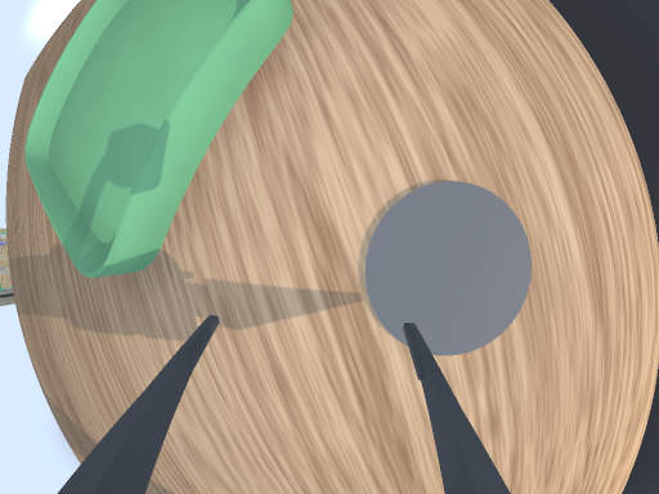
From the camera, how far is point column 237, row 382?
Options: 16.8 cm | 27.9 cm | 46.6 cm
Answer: 16.8 cm
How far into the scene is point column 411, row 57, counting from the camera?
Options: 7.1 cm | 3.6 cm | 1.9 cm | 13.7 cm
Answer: 13.7 cm
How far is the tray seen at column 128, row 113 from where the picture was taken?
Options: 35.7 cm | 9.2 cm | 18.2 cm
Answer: 18.2 cm
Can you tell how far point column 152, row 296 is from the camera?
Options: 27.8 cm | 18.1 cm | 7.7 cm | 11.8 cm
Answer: 18.1 cm
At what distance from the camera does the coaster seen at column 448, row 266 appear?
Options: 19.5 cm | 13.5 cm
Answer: 13.5 cm
